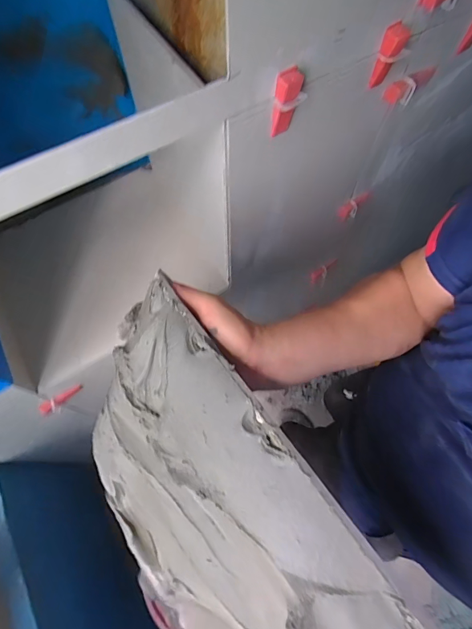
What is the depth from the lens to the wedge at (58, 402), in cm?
67.2
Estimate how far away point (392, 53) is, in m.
0.390
